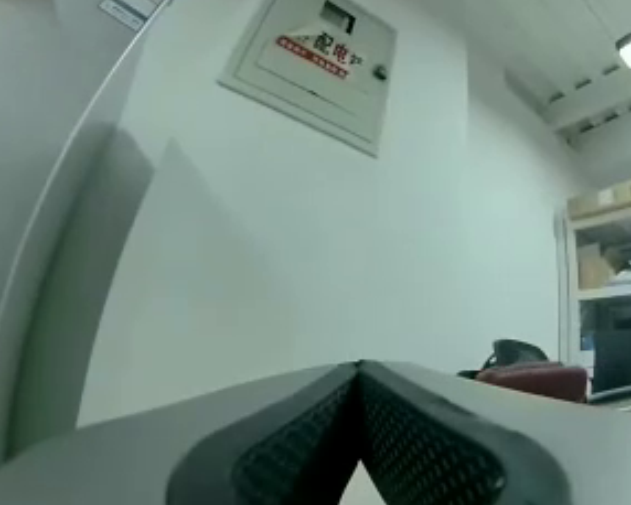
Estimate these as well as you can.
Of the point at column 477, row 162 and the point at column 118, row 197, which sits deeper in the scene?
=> the point at column 477, row 162
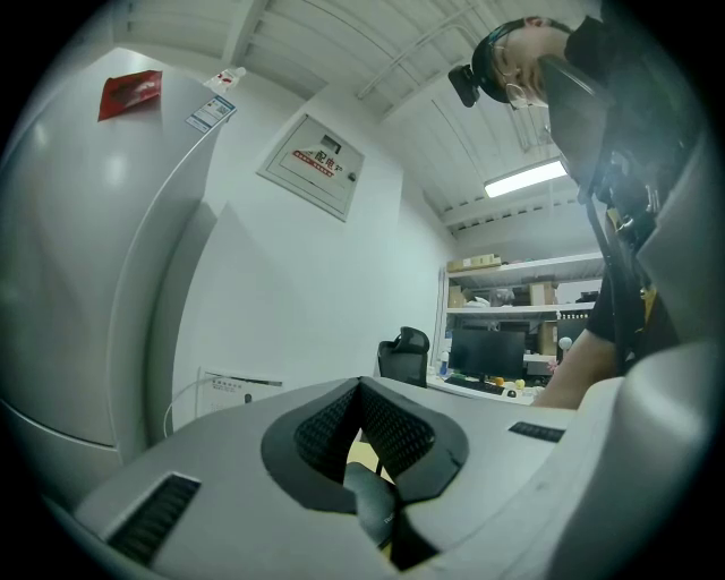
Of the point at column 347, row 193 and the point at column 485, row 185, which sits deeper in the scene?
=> the point at column 485, row 185
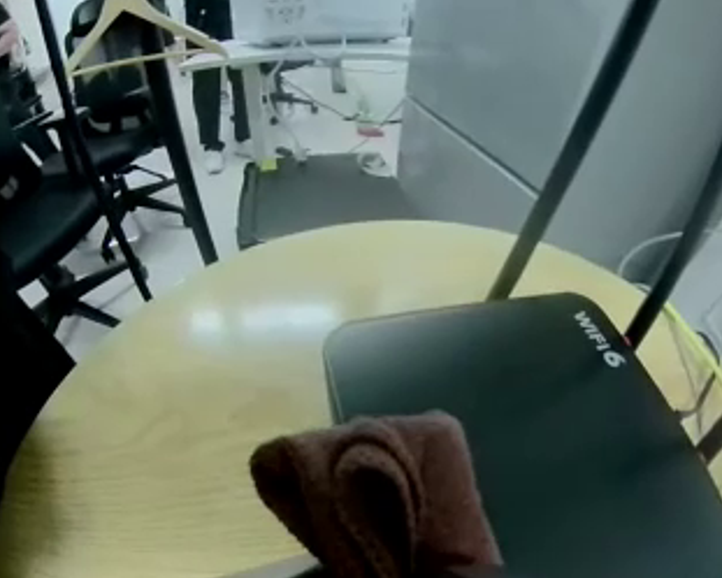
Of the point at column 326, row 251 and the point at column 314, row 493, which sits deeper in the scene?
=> the point at column 326, row 251
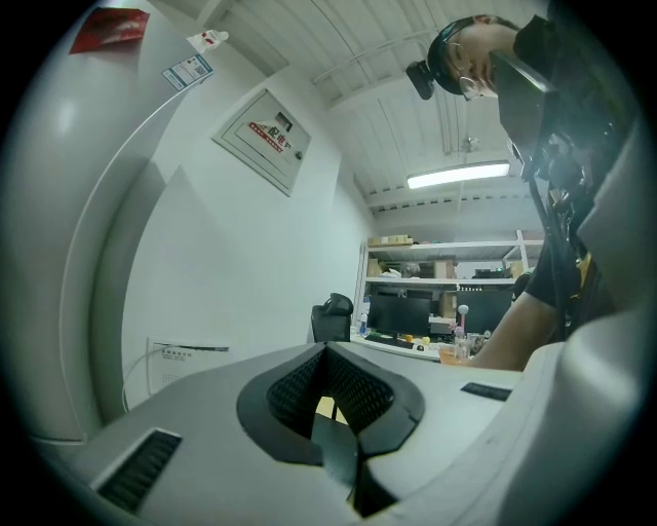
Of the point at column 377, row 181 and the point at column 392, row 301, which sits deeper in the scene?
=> the point at column 377, row 181
